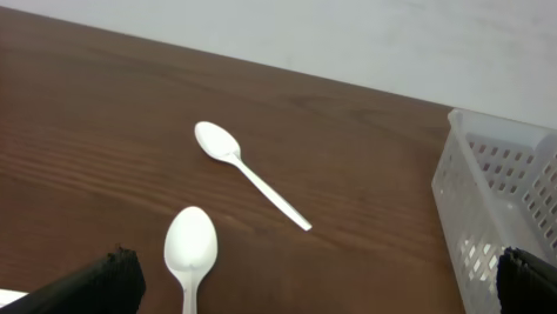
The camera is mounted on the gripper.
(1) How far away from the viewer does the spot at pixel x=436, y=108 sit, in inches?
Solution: 22.8
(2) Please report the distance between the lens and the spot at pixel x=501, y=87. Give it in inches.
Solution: 22.2
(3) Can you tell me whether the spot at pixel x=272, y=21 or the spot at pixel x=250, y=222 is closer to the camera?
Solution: spot at pixel x=250, y=222
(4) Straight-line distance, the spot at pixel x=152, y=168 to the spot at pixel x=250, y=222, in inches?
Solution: 4.4
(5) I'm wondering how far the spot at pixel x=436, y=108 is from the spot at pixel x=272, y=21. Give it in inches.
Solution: 11.4
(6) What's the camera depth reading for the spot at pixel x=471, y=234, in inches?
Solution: 11.5
